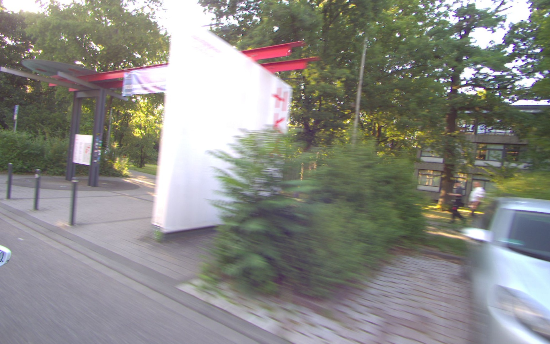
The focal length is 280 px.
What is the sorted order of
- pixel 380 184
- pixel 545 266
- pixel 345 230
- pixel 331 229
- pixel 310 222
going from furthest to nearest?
pixel 380 184
pixel 345 230
pixel 331 229
pixel 310 222
pixel 545 266

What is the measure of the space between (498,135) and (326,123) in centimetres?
2833

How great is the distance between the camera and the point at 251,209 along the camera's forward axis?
11.6ft

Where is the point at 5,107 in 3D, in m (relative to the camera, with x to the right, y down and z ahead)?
(-20.60, -5.29, 21.53)

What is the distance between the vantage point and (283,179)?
12.2ft

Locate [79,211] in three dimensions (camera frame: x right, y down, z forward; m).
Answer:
(-4.83, 0.74, 6.94)

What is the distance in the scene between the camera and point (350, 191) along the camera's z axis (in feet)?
17.1

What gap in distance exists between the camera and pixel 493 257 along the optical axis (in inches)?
110

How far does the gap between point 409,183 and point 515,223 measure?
3.78m

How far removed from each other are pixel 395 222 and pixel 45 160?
1585 cm

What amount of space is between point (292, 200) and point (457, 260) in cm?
444

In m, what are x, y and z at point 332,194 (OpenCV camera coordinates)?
(1.14, 0.28, 5.73)

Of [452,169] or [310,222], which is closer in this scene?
[310,222]

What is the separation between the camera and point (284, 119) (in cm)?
827

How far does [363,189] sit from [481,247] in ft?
8.20

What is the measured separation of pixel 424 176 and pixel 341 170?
1474 inches

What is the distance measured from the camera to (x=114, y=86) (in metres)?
11.7

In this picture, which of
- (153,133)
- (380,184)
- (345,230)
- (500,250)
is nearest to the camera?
(500,250)

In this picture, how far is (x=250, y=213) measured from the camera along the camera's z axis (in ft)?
11.6

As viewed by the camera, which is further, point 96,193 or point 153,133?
point 153,133

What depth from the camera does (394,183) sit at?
7.21 m

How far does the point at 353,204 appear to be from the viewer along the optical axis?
18.2 feet

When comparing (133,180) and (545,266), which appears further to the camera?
(133,180)
